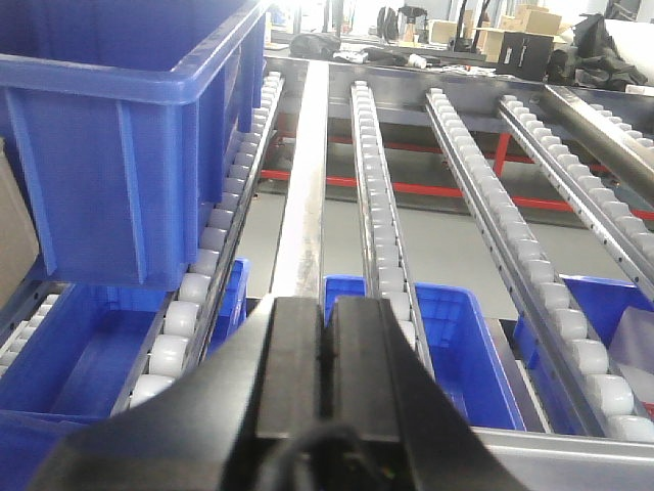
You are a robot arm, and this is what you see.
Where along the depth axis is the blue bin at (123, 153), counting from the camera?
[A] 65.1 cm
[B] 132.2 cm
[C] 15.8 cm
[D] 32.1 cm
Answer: D
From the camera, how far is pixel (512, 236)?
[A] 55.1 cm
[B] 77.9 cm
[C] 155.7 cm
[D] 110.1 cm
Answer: A
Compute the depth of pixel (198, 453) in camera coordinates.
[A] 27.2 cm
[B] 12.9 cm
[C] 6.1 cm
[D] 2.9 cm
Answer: C
